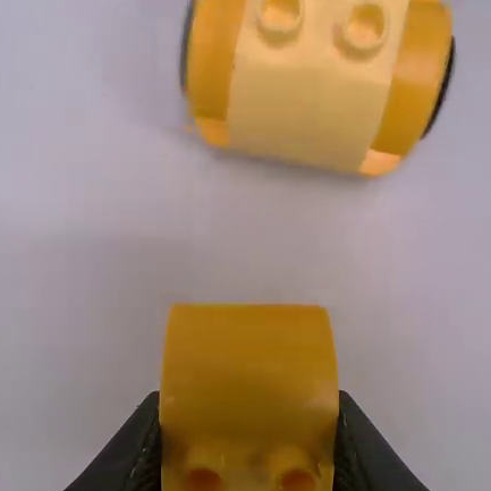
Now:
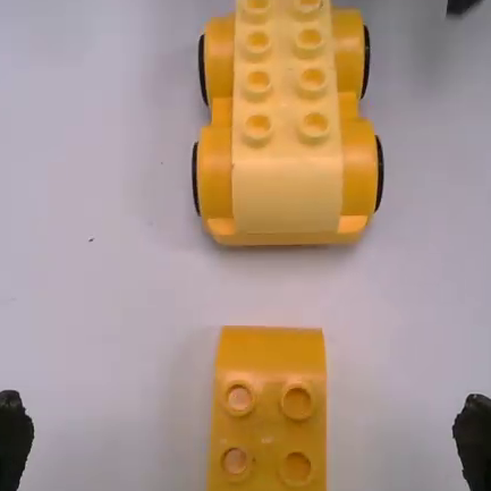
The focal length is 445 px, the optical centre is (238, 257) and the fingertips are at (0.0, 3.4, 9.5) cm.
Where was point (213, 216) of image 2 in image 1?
[202, 115]
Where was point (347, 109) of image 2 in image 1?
out of view
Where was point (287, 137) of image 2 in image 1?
[320, 37]
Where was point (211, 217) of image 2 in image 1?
[199, 115]
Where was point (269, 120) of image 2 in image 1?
[298, 4]
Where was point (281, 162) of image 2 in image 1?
[304, 73]
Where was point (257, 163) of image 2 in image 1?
[270, 67]
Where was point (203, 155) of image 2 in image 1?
[200, 27]
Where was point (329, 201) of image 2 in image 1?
[358, 134]
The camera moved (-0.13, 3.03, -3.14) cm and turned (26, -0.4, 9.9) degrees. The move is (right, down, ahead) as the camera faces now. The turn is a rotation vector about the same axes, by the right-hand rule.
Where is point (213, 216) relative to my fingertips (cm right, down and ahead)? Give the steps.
Same point in image 1: (202, 115)
Lens distortion: small
Corrected for the turn = (202, 115) rotated by (-26, 0.4, -9.9) degrees = (201, 329)
Disparity in y = 329 - 216 = 113 px
Pixels from centre = 329 - 257 = 72 px
Depth = (focal length * move down - pixels from centre * move ahead) / disparity = (445 * 3.03 - 72 * (-3.14)) / 113 = (1348.35 - (-226.08)) / 113 = 1574.43 / 113 = 13.9 cm
Right of the camera = (x - centre x) * depth / focal length = (213 - 238) * 13.9 / 445 = -0.8 cm
Down from the camera = (y - centre y) * depth / focal length = (216 - 257) * 13.9 / 445 = -1.3 cm
From the fingertips = (right, down, depth) - fingertips = (-0.8, -1.3, 13.9) - (0.0, 3.4, 9.5) = (-0.8, -4.7, 4.4) cm
If I closed now, would that point be between the fingertips? no
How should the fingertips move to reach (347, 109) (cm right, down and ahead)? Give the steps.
Same point in image 1: out of view, so can't triangulate
Depth: about 14.7 cm
Right of the camera = (x - centre x) * depth / focal length = (347 - 238) * 14.7 / 445 = 3.6 cm
Down from the camera = (y - centre y) * depth / focal length = (109 - 257) * 14.7 / 445 = -4.9 cm
From the fingertips = (right, down, depth) - fingertips = (3.6, -4.9, 14.7) - (0.0, 3.4, 9.5) = (3.6, -8.3, 5.2) cm
If I closed now, would that point be between the fingertips? no
